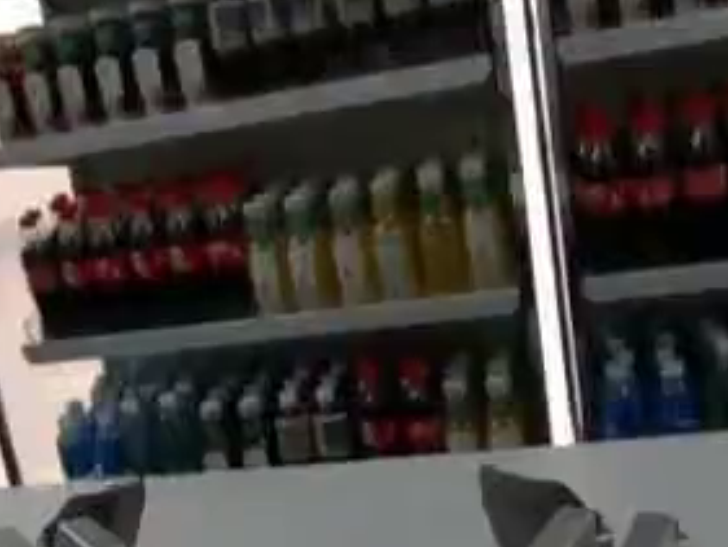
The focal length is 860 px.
### In terms of depth, which comes first from the camera: point (x=195, y=382) or point (x=317, y=506)? Return JSON.
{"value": "point (x=317, y=506)"}

### Please estimate how far point (x=55, y=156) lies from point (x=154, y=32). [feet] Return JSON.
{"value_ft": 0.9}

### Checking: how far is point (x=1, y=125) from my camera right now? [feet] Return JSON.
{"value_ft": 5.0}

### Estimate the camera's range to point (x=55, y=156). [feet] Return JSON.
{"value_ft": 4.9}

### what's the real distance point (x=317, y=506) to point (x=1, y=125)
[feet] Return JSON.
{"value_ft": 3.9}

### Camera distance of point (x=693, y=361)? [feet] Return JSON.
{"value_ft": 4.5}

### Is the separation between point (x=667, y=115) and the camera under 3 ft? Return JSON.
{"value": false}

### Tell me how far it is between point (x=667, y=115) and point (x=195, y=382). [feet] Return JSON.
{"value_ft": 3.1}

